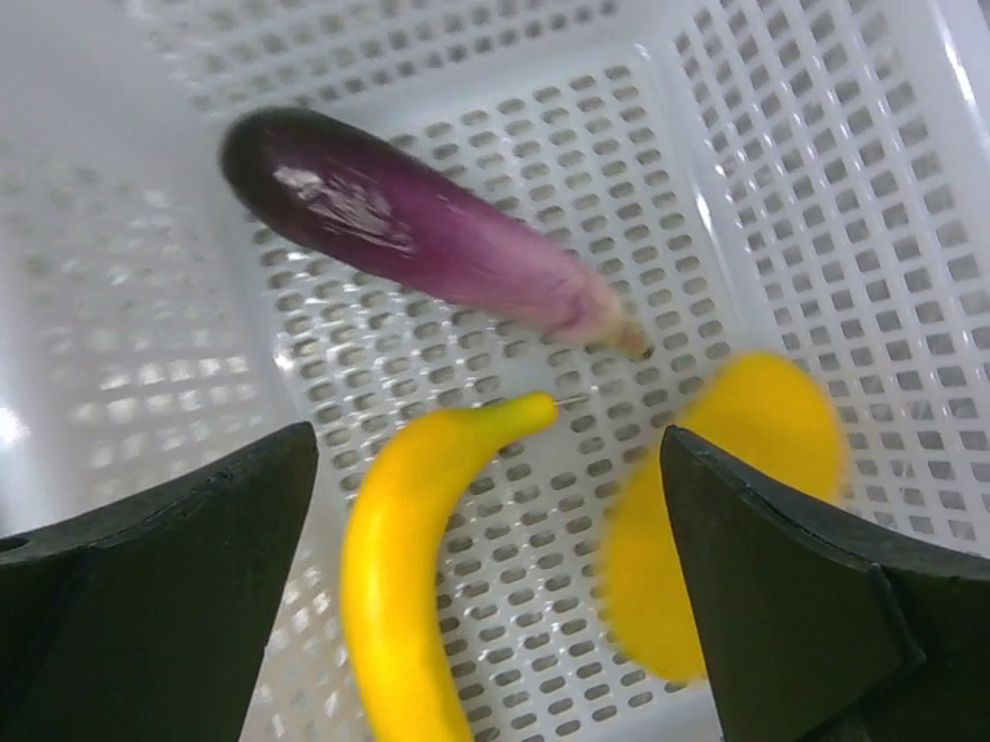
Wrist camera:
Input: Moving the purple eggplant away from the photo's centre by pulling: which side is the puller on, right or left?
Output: left
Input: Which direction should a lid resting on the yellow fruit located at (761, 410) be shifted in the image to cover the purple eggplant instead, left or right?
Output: left
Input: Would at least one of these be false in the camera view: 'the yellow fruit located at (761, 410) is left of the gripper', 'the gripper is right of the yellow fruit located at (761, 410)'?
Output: yes
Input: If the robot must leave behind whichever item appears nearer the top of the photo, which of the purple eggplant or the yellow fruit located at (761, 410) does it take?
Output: the yellow fruit
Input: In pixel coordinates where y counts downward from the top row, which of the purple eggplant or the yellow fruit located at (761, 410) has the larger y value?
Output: the yellow fruit
